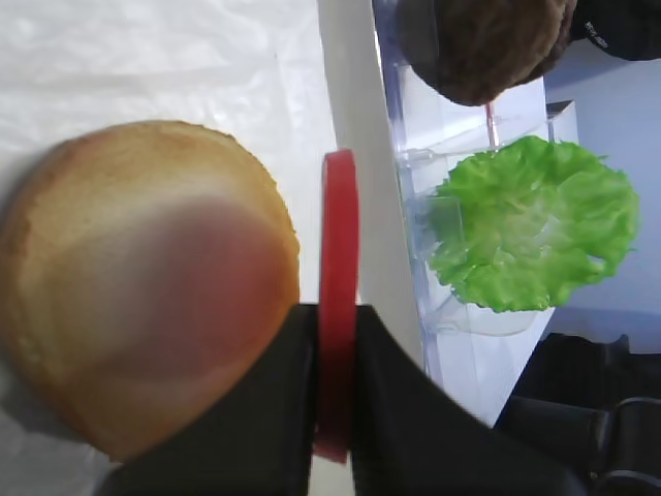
[INFO] the point at (600, 197) distance from lens: 29.2 cm
[INFO] spatial distance the point at (493, 164) to the point at (458, 291): 8.7 cm
[INFO] depth reading for the point at (43, 367): 11.8 cm
[INFO] the point at (584, 68) distance to camera: 240.9 cm
[INFO] less depth (the point at (458, 291) vs the point at (233, 73)): the point at (233, 73)
[INFO] distance camera to the point at (448, 271): 33.0 cm
[INFO] the point at (493, 164) depth from viewpoint: 31.0 cm
[INFO] the point at (43, 367) to the point at (448, 271) straight line: 25.6 cm
